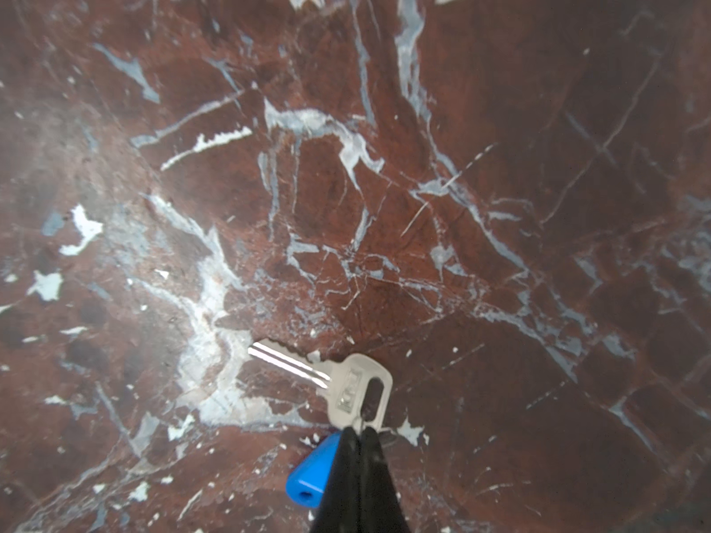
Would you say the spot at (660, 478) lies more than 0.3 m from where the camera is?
No
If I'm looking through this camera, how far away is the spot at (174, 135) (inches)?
3.8 in
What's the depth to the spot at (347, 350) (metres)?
0.115 m
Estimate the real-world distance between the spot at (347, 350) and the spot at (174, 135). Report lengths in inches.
3.6 in
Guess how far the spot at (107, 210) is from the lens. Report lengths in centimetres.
10.0 cm
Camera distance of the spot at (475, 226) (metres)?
0.111 m
